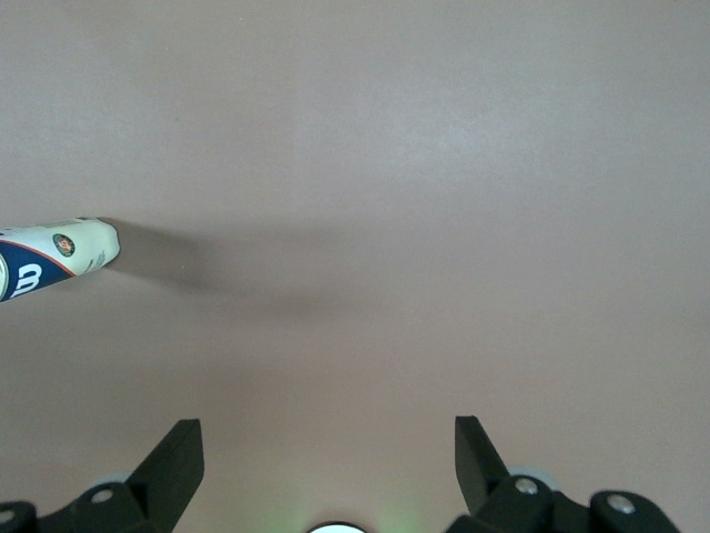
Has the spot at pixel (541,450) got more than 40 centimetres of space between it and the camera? yes
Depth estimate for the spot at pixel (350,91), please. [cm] I'd say 55.5 centimetres.
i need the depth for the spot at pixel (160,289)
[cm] The spot at pixel (160,289) sits about 62.0 centimetres away.
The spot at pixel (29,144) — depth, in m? I'd say 0.581 metres.
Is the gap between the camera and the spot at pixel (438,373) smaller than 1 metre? yes
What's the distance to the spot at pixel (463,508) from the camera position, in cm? Estimated at 68.2 centimetres.
